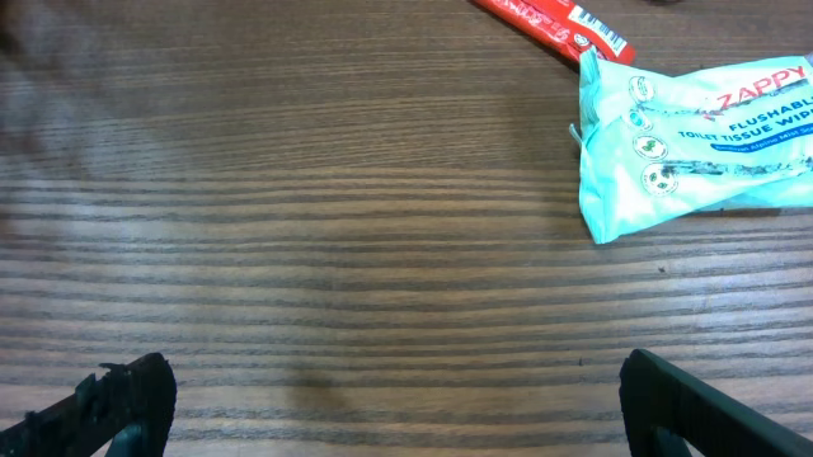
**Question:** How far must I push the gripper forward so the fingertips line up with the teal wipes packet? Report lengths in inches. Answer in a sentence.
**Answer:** The along-axis distance from the fingertips to the teal wipes packet works out to 4.0 inches.

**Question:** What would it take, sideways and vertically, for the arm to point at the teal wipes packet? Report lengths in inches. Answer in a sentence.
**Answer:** The alignment correction needed for the teal wipes packet in the gripper's own frame is 4.8 inches right and 1.2 inches up.

